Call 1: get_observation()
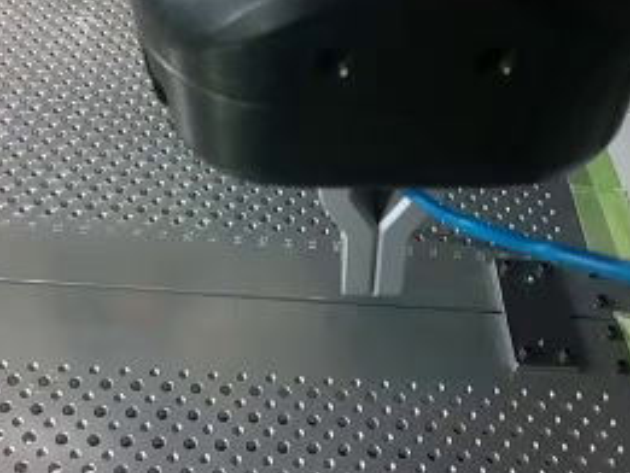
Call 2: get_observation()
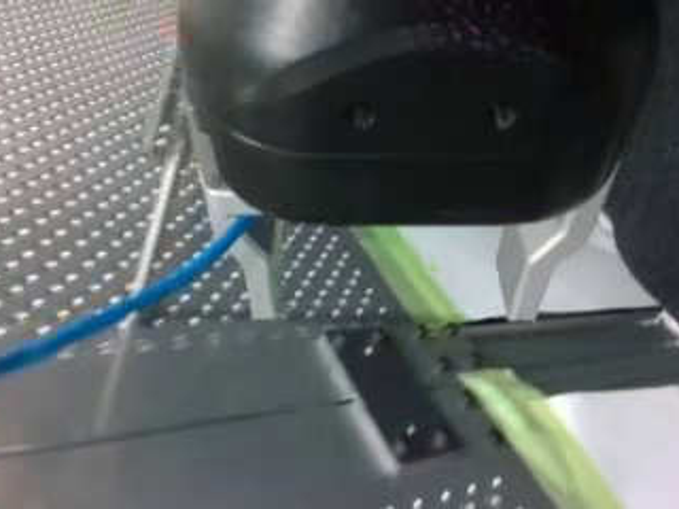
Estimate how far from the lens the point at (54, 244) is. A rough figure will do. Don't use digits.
Thirty-eight centimetres

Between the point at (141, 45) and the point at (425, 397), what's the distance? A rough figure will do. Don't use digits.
Forty-seven centimetres

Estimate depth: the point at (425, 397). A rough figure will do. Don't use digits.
Thirty-nine centimetres

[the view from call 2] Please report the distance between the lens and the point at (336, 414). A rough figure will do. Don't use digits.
Thirty-six centimetres

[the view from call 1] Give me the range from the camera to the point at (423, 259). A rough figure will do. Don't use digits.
Sixty centimetres

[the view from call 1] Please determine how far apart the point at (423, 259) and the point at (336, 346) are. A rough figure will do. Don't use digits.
Eleven centimetres

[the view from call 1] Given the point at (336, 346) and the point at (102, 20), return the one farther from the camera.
The point at (102, 20)

